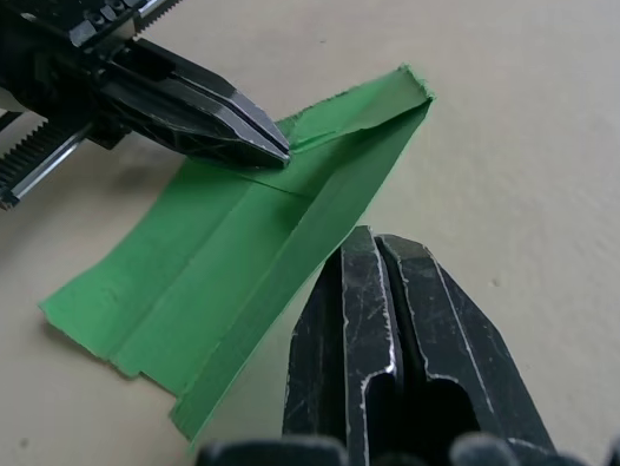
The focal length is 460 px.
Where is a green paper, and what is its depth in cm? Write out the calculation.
Position in the image: (178, 304)
Endpoints: (119, 369), (355, 87)
Size in the image = sqrt((355 - 119)**2 + (369 - 87)**2) = 368 px
Actual size ~ 13.3 cm
Depth = focal length * actual size / size in the image = 460 * 13.3 / 368 = 16.6 cm
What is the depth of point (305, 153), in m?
0.179
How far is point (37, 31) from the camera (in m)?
0.151
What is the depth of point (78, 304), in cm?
16.9
